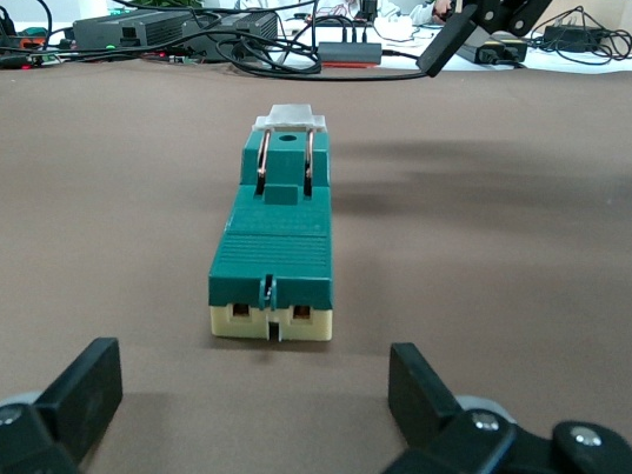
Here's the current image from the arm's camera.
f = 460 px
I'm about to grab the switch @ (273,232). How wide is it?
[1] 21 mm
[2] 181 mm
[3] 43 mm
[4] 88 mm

3

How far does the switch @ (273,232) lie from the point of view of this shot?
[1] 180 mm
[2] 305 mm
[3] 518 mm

1

